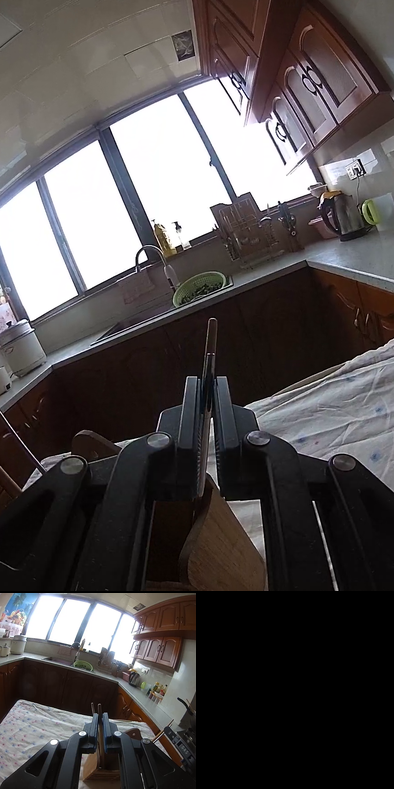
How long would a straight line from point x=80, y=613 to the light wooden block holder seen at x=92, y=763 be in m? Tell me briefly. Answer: 2.20 m or so.
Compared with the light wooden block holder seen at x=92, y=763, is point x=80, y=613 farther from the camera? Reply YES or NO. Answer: YES
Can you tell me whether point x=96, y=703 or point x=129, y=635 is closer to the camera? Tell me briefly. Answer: Point x=96, y=703, I think.
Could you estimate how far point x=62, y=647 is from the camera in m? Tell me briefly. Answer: I'd estimate 1.48 m.
